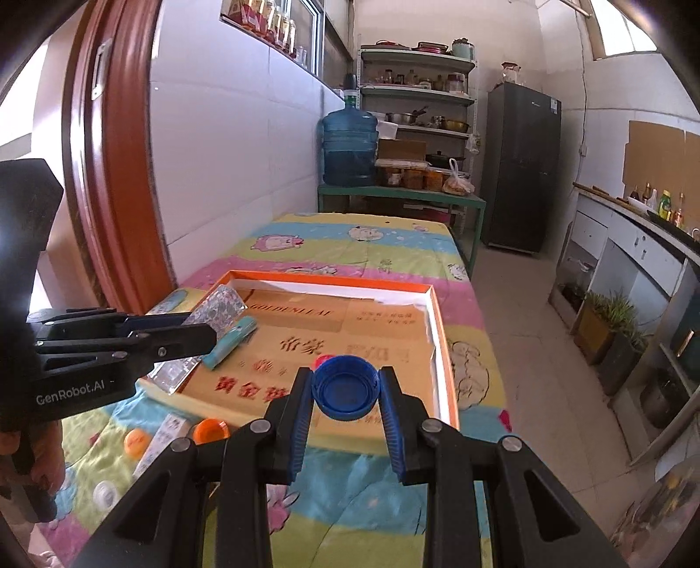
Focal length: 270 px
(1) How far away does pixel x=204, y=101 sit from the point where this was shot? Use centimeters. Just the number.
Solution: 35.3
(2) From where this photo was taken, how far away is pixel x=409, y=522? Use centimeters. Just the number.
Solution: 14.0
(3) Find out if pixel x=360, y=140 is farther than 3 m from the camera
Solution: no
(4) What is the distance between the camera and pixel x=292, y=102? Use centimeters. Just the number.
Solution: 73.7
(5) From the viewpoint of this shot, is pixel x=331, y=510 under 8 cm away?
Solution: no
